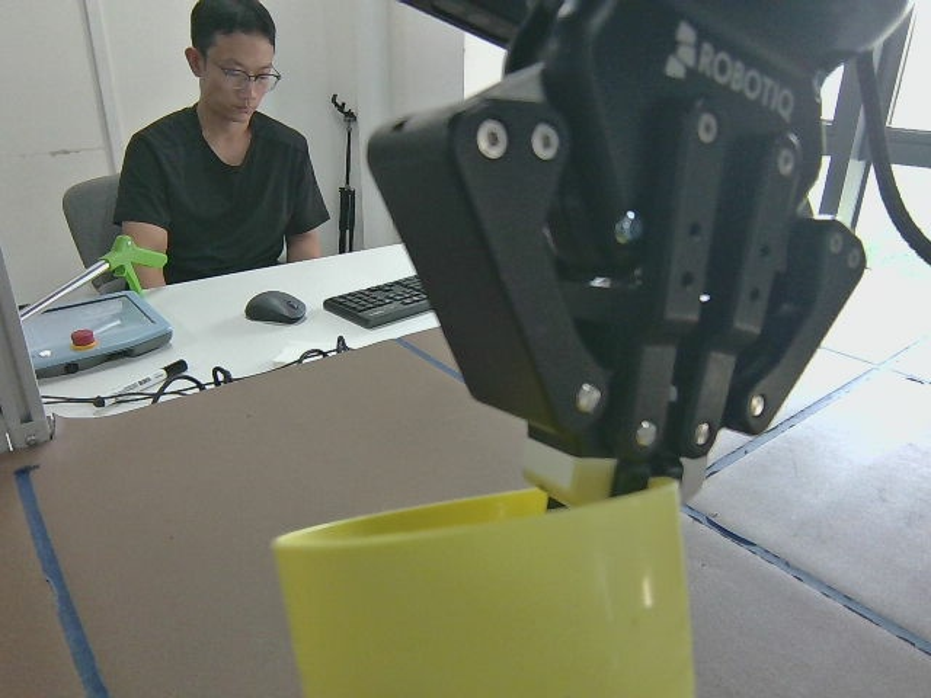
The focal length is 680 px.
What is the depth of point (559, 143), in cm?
11.7
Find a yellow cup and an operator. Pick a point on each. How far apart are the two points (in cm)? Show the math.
Yellow cup: at (493, 596), depth ≈ 11.5 cm
Operator: at (217, 160), depth ≈ 160.8 cm
Offset in the image plane ≈ 77.7 cm
Depth offset = 160.8 - 11.5 = 149.3 cm
Distance = √(offset in the image plane² + depth offset²) = √(77.7² + 149.3²) = 168.3 cm
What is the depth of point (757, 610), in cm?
42.6
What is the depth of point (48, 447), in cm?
58.7
